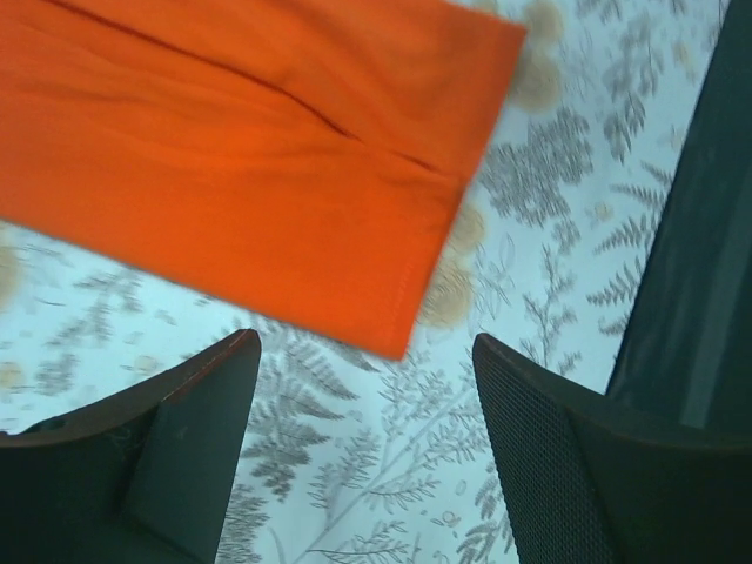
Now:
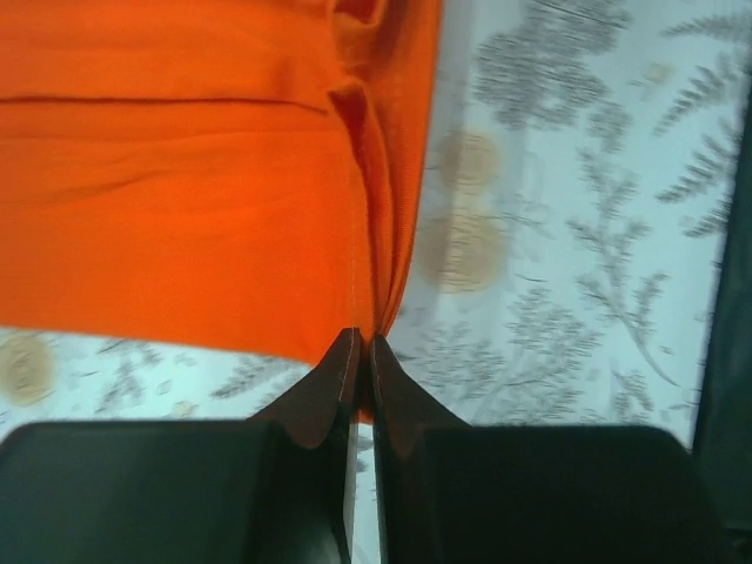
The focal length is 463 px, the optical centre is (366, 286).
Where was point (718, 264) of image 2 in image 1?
[615, 359]
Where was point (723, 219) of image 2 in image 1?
[624, 326]
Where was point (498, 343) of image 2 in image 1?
[451, 377]
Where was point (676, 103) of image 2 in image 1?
[611, 236]
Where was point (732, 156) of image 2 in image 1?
[637, 285]
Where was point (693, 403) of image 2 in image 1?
hidden
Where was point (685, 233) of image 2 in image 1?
[599, 329]
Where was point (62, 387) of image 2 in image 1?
[19, 309]
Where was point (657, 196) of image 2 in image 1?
[586, 296]
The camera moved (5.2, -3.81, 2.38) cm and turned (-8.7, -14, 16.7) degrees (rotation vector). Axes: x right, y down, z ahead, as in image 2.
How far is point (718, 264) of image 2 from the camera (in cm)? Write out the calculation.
Match in image 1: (615, 359)
Lens distortion: small
Corrected for the turn = (615, 359) rotated by (8.7, 14, -16.7) degrees = (788, 189)
Shift in y = 189 - 264 = -75 px
Pixels from centre = 189 - 286 = -97 px
Depth = (focal length * move down - pixels from centre * move ahead) / shift = (463 * (-3.81) - (-97) * 2.38) / (-75) = (-1764.03 - (-230.86)) / (-75) = -1533.17 / (-75) = 20.4 cm
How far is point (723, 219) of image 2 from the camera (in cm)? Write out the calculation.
Match in image 1: (624, 326)
Lens distortion: small
Corrected for the turn = (624, 326) rotated by (8.7, 14, -16.7) degrees = (792, 146)
Shift in y = 146 - 219 = -73 px
Pixels from centre = 146 - 286 = -140 px
Depth = (focal length * move down - pixels from centre * move ahead) / shift = (463 * (-3.81) - (-140) * 2.38) / (-73) = (-1764.03 - (-333.2)) / (-73) = -1430.83 / (-73) = 19.6 cm
